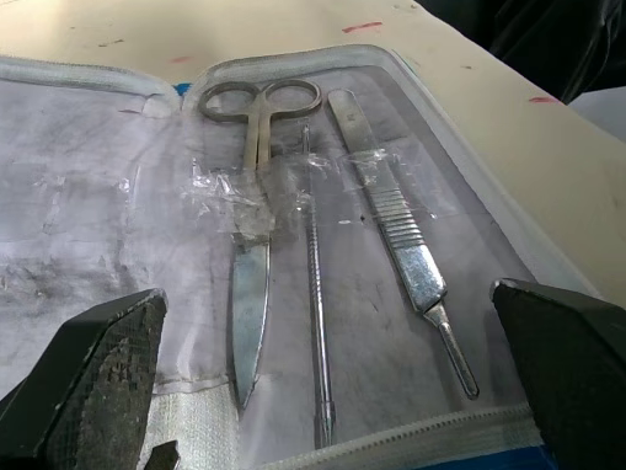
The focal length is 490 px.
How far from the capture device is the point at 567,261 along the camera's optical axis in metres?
0.110

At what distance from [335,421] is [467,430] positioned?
0.023 metres

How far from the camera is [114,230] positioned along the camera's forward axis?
12.0 centimetres

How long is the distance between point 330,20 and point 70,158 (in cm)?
15.7

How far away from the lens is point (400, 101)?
0.537 ft

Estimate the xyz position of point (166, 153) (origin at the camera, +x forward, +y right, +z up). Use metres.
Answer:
(0.145, -0.045, 0.025)

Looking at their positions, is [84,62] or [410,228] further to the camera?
[84,62]

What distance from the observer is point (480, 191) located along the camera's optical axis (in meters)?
0.128

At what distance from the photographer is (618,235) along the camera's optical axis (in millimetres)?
121

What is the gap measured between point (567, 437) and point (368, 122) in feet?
0.352

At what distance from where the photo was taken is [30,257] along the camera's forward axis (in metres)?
0.111

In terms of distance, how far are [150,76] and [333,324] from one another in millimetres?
124

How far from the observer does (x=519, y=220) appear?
0.391 feet

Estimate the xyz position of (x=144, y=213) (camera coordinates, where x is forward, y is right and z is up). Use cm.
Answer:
(12.5, -4.4, 0.6)

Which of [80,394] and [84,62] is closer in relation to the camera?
[80,394]

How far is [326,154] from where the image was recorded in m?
0.143

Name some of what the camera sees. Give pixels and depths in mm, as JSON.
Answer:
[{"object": "thin probe", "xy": [314, 284], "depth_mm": 111}, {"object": "scalpel handle", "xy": [396, 240], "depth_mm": 117}]

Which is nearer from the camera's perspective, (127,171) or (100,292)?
(100,292)
